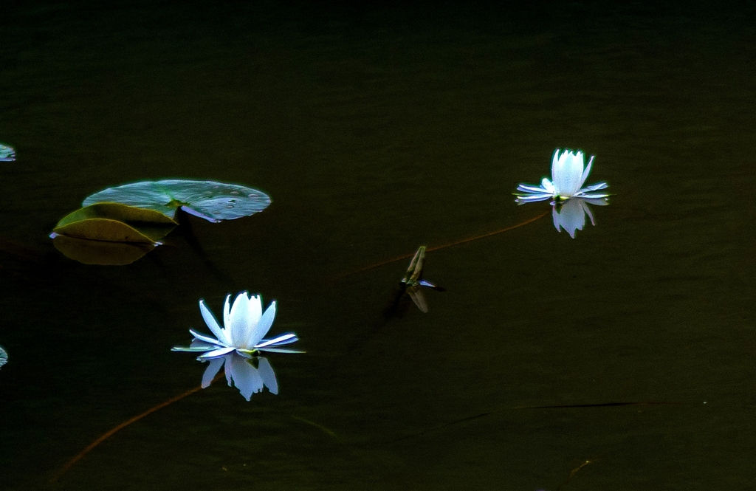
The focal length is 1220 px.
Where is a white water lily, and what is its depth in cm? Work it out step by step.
Location: (238, 331)
Edge pixels: (173, 348), (294, 334)
Apparent size = sqrt((294 - 173)**2 + (348 - 334)**2) = 122 px
Real size ~ 11.3 cm
Depth = focal length * real size / apparent size = 1220 * 11.3 / 122 = 113.0 cm
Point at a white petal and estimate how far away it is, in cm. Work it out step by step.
Location: (241, 321)
Edge pixels: (240, 347), (242, 292)
Apparent size = sqrt((242 - 240)**2 + (347 - 292)**2) = 55 px
Real size ~ 5.1 cm
Depth = focal length * real size / apparent size = 1220 * 5.1 / 55 = 113.1 cm
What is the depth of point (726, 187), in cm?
142.5
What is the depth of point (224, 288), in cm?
125.5
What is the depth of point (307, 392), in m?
1.085
